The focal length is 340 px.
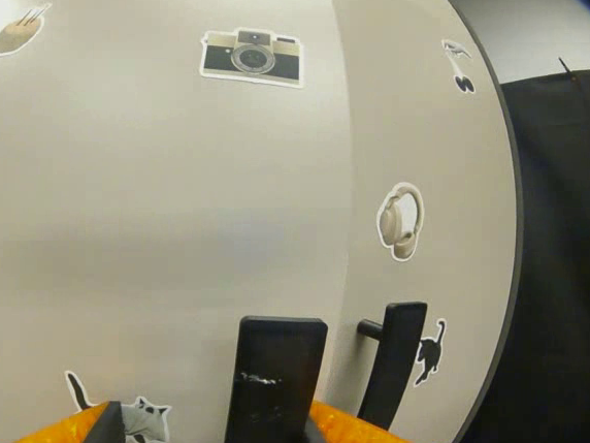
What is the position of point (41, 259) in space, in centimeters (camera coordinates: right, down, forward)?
(-11.1, 1.7, 11.3)

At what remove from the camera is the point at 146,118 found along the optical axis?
0.14 meters

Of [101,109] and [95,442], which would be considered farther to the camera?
[101,109]

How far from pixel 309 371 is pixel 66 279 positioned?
113 millimetres

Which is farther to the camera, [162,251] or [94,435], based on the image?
[162,251]

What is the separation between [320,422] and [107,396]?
10.2 cm

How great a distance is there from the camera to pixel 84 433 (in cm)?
8.3

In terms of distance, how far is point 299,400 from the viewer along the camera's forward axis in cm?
11.0

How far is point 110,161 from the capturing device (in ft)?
0.42

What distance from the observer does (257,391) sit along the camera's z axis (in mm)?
105

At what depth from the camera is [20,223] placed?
0.11 m

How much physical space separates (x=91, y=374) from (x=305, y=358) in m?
0.10

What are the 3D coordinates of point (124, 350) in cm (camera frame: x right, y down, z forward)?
(-7.5, 6.7, 12.5)

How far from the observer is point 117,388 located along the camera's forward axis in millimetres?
121

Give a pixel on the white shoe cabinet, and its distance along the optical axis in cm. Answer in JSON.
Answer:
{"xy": [118, 219], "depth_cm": 12.8}

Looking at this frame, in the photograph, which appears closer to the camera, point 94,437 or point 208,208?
point 94,437

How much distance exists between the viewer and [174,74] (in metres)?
0.14
